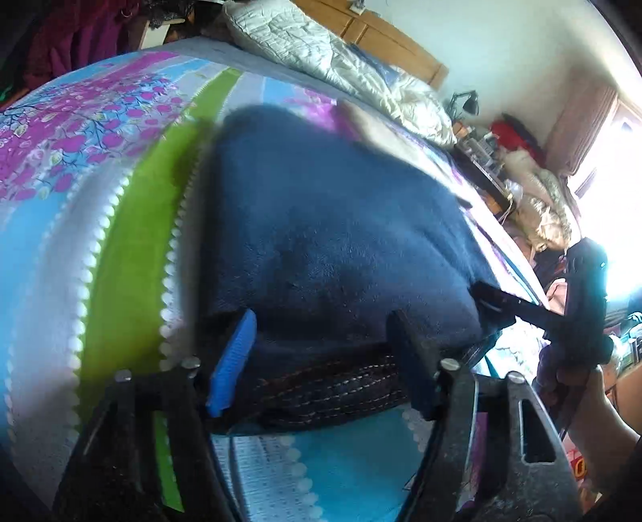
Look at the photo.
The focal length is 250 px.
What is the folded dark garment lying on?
The bed
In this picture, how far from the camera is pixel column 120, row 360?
81 millimetres
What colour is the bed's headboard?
Light wooden brown
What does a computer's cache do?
It keeps frequently used data close at hand so it can be accessed faster.
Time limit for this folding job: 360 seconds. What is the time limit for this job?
360 seconds
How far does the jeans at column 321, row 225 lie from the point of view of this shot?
160 millimetres
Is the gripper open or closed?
The gripper is open.
